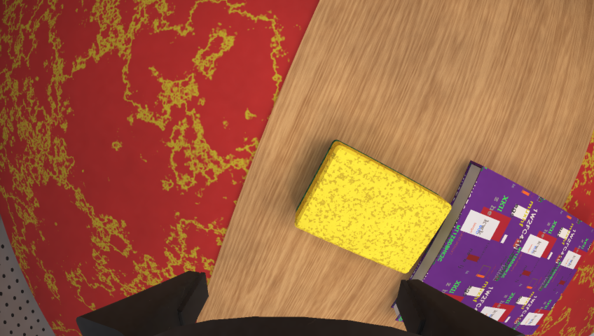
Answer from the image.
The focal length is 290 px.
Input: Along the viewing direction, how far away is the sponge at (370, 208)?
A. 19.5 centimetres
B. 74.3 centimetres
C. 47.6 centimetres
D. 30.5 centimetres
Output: A.
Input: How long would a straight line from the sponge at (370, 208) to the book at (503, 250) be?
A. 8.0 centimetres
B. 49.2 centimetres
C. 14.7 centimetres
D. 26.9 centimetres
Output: C.
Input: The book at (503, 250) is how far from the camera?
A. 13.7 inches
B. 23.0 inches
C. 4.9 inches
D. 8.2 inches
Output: D.
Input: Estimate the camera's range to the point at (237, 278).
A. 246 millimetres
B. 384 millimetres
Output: A.
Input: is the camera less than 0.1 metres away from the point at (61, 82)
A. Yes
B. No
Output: B.
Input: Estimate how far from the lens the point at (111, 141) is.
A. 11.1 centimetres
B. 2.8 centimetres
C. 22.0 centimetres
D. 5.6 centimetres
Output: C.
